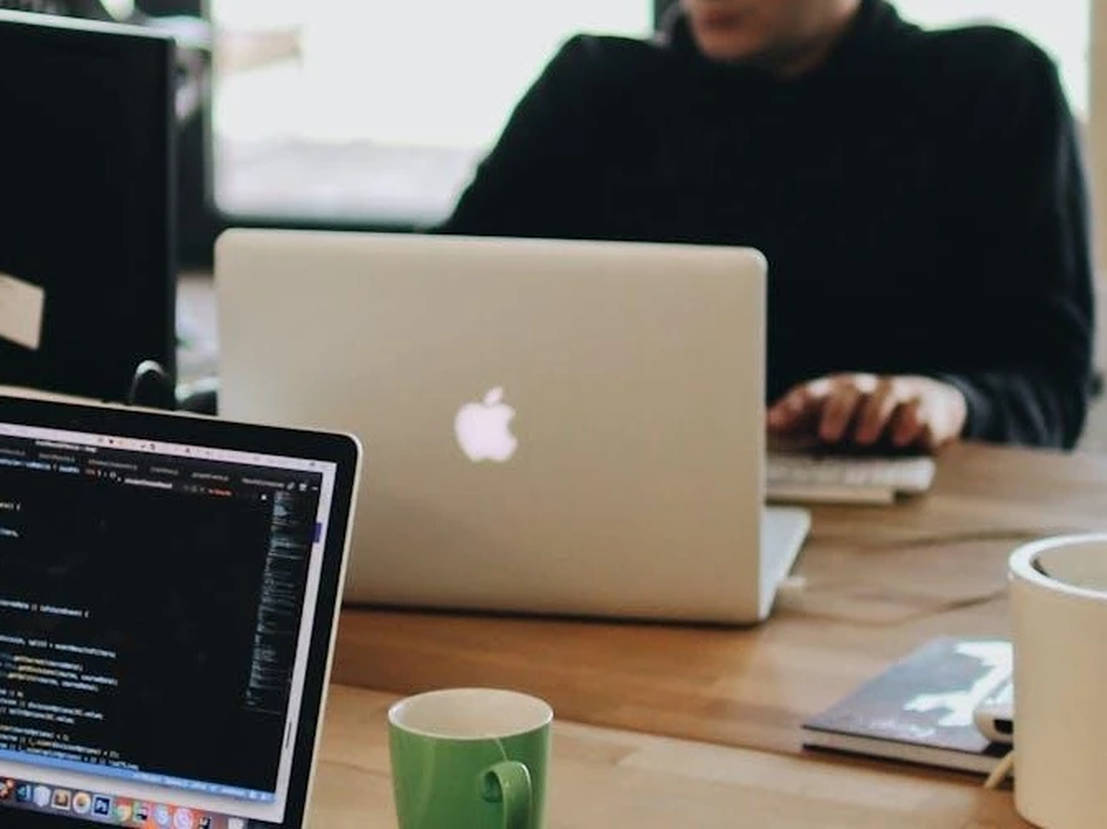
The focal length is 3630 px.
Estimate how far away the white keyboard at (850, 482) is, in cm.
258.8
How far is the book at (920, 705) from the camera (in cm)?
214.0
